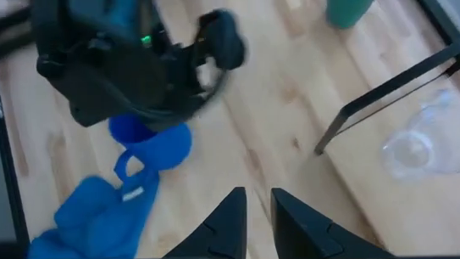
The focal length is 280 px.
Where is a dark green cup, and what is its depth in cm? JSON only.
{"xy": [350, 12], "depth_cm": 40.8}
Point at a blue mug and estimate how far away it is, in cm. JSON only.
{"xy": [161, 149], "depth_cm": 35.2}
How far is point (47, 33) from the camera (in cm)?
14.8
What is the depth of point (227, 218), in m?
0.08
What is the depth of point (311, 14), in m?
0.47
